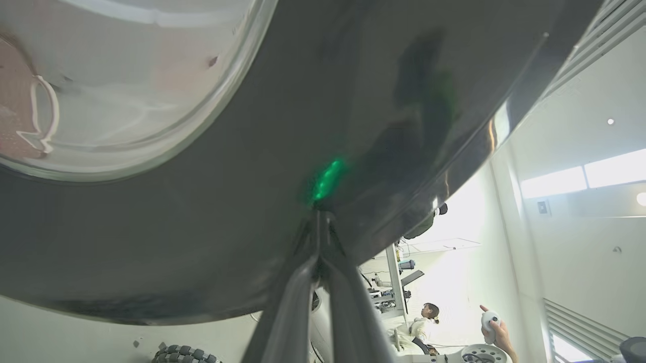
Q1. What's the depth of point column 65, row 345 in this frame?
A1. Around 17.0 inches

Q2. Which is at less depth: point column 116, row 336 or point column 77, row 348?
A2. Point column 77, row 348

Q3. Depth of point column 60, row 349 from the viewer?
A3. Around 16.7 inches

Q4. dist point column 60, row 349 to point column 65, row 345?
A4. Around 0.4 inches

